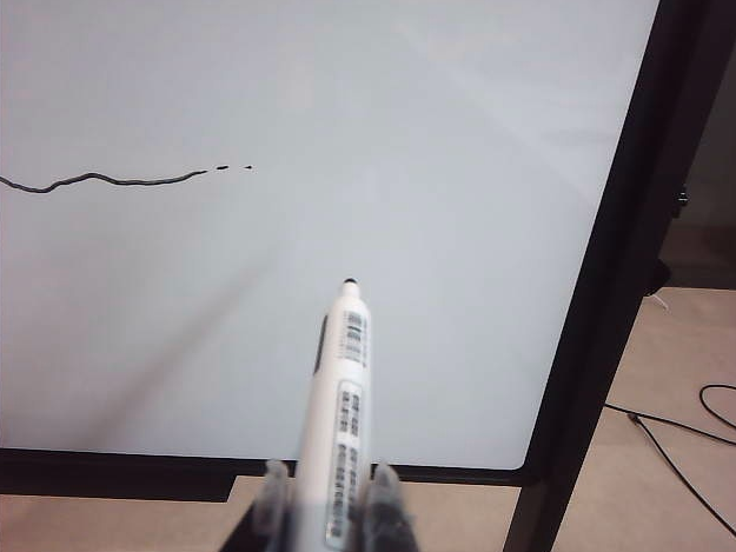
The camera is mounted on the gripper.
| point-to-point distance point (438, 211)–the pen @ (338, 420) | 21.9 centimeters |
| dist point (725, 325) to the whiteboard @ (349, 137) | 250.8 centimeters |
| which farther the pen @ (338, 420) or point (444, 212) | point (444, 212) |
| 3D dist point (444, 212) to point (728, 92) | 256.2 centimeters |
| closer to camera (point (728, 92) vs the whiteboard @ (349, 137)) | the whiteboard @ (349, 137) |
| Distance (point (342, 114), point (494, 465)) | 28.0 centimeters |
